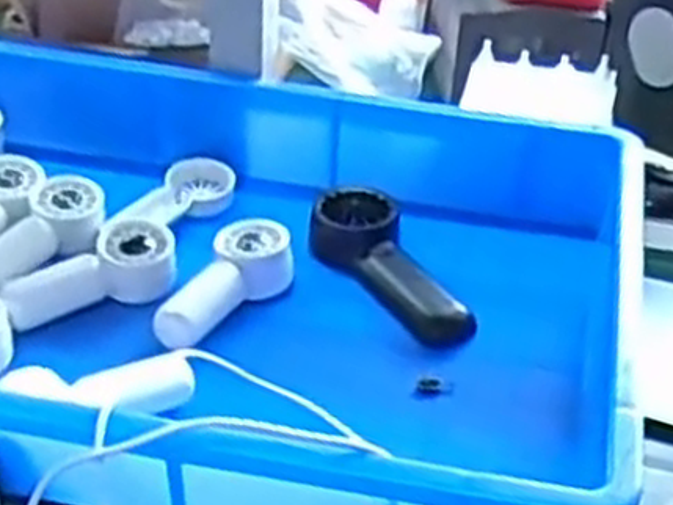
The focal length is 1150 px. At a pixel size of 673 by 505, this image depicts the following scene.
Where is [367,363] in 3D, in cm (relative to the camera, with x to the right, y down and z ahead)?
(1.9, 6.7, 69.1)

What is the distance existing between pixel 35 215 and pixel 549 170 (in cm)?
35.1

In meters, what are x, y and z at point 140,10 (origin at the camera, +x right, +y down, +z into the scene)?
(-0.148, -0.184, 0.881)

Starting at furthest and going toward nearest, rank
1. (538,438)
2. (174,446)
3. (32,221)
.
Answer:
(32,221) > (538,438) > (174,446)

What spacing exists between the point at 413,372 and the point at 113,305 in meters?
0.193

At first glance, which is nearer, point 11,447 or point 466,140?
point 11,447

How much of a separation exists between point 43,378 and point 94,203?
195 mm

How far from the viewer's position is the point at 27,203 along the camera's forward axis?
2.552 ft

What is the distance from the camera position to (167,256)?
2.407ft

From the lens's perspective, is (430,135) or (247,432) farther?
(430,135)

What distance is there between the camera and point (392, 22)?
1.029 m

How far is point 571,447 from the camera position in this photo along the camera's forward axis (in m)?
0.646

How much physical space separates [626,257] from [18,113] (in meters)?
0.486

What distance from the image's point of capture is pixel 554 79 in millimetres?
871

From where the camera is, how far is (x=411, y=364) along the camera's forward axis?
69.2 centimetres

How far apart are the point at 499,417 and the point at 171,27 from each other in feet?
1.380

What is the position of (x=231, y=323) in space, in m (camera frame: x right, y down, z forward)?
(-0.064, 0.044, 0.708)

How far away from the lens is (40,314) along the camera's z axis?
703mm

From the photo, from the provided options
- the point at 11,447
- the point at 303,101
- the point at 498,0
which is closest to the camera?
the point at 11,447

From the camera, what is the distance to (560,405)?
0.666 metres

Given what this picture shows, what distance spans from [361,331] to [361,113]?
0.615 ft

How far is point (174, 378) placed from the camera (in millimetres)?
638

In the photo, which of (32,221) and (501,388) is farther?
(32,221)
